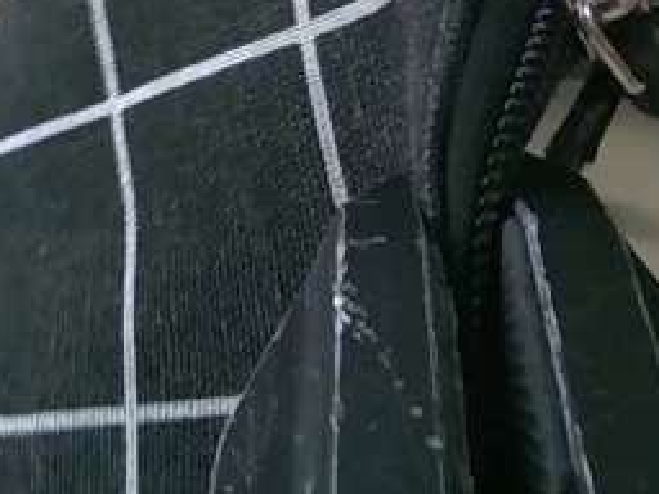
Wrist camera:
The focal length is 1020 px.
* **the spot at pixel <75, 315> vs the spot at pixel <238, 297> closest:** the spot at pixel <238, 297>
* **the grid pouch at <184, 176> z-depth:** 0.13 m
* **estimated depth of the spot at pixel <279, 129>:** 0.12 m
* **the spot at pixel <510, 29> vs the spot at pixel <250, 122> closest:** the spot at pixel <510, 29>
* **dist the grid pouch at <184, 176> to the spot at pixel <238, 297>:** 0.02 m
* **the spot at pixel <639, 482> depth (from camera):** 0.06 m
